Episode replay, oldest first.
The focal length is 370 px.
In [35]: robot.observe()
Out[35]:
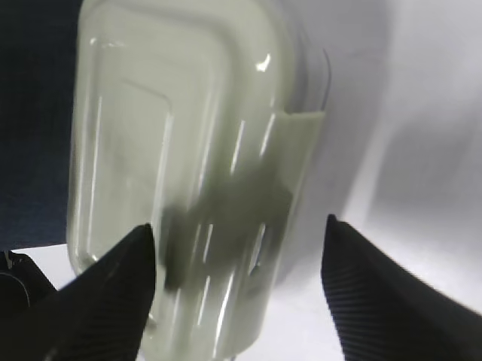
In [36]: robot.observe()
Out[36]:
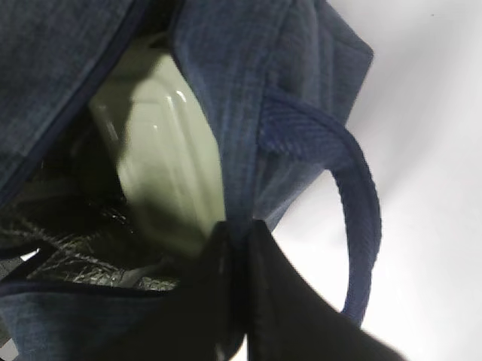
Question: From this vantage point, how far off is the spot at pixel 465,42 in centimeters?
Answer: 27.6 centimeters

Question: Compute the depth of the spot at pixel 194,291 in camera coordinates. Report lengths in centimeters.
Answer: 7.8 centimeters

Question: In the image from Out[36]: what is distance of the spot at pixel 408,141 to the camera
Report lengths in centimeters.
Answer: 28.4 centimeters

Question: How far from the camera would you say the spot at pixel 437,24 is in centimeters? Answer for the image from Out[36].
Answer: 27.9 centimeters

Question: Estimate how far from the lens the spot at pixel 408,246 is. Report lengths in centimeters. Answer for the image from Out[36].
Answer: 28.6 centimeters

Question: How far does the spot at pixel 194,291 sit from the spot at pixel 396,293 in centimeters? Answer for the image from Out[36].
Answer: 25.7 centimeters

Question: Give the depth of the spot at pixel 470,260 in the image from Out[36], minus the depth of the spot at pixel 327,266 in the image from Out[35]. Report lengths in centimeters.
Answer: 16.4 centimeters

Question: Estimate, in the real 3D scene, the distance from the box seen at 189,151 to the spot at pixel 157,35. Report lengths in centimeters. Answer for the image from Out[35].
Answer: 3.9 centimeters

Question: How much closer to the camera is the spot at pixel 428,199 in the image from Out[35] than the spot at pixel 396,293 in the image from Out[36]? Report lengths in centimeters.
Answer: 15.6 centimeters

